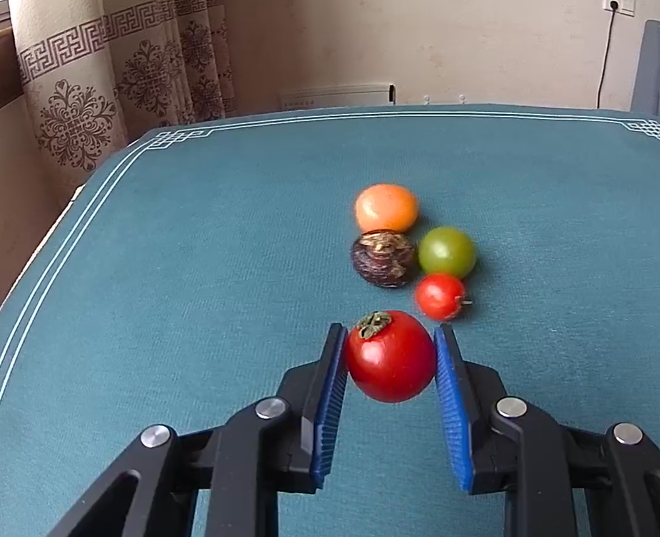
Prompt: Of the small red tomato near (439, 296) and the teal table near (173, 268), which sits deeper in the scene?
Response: the teal table

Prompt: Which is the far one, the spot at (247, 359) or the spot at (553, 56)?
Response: the spot at (553, 56)

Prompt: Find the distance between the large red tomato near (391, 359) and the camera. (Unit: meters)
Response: approximately 0.107 m

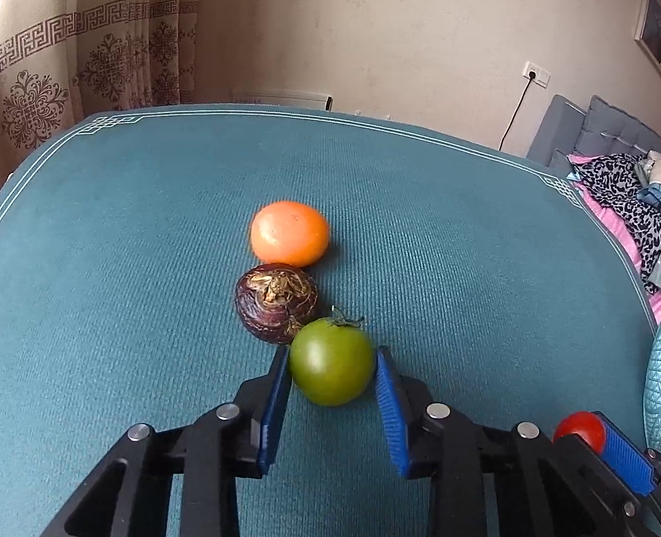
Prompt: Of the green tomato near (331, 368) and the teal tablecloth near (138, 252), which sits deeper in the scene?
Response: the teal tablecloth

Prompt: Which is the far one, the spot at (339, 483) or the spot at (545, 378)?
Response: the spot at (545, 378)

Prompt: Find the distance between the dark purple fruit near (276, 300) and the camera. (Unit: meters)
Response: approximately 0.130 m

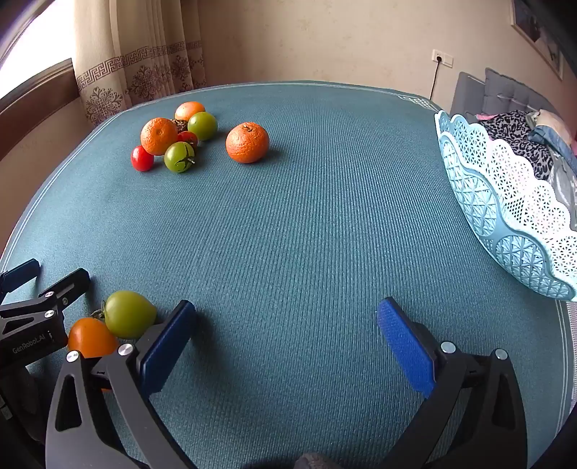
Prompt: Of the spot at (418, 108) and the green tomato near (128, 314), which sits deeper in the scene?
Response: the spot at (418, 108)

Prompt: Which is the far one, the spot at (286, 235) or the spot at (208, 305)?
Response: the spot at (286, 235)

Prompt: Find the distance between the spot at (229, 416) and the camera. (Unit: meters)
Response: approximately 0.076 m

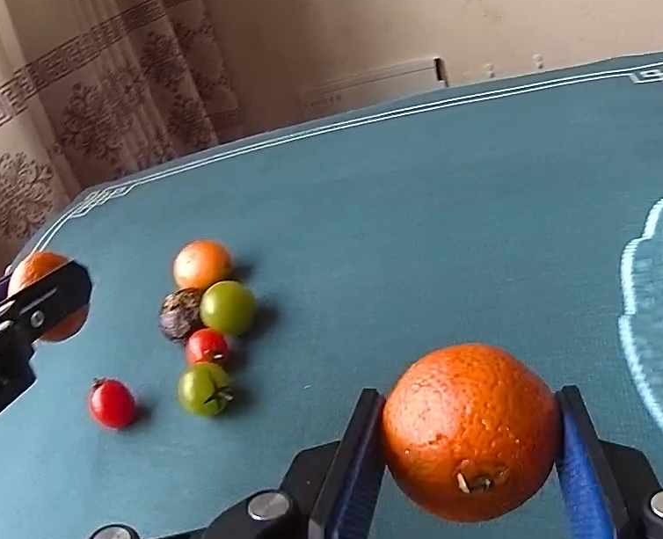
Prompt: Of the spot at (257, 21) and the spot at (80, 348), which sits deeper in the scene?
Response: the spot at (257, 21)

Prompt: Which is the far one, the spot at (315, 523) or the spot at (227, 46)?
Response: the spot at (227, 46)

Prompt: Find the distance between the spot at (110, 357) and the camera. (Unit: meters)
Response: approximately 0.364 m

